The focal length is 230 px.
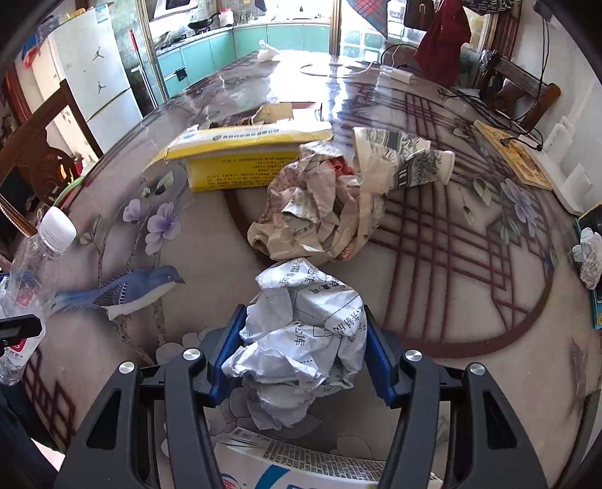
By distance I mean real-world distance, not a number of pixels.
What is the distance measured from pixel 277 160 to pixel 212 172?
0.054 metres

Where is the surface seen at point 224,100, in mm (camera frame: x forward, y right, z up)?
(288, -120, 238)

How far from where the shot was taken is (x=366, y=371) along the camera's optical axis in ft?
0.386

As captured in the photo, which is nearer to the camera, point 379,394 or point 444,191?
point 379,394

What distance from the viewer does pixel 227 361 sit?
0.247 ft

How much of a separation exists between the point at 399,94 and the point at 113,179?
457 mm

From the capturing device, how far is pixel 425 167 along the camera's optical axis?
0.153 meters

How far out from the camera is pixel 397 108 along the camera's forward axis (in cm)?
27.4

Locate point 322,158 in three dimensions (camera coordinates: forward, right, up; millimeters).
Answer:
(113, 11, 49)

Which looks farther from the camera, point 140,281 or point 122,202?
point 122,202

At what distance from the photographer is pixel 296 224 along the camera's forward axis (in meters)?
0.107

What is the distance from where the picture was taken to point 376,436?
9.7 centimetres

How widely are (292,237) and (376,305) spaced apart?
7.0 centimetres

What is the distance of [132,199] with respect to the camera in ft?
0.615

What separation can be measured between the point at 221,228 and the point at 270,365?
11.9cm

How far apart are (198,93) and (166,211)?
30.5 centimetres

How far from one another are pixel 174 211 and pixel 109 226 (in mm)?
84

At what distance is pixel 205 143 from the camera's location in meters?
0.135

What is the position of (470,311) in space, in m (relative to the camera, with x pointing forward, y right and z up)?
(0.132, 0.122, -0.042)

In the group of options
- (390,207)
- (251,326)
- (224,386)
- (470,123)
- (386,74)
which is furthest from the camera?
(386,74)

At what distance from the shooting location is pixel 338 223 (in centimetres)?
11.6

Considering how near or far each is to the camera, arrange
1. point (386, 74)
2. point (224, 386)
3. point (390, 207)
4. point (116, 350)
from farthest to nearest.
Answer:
point (386, 74) → point (390, 207) → point (116, 350) → point (224, 386)

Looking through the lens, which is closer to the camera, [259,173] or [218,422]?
[218,422]
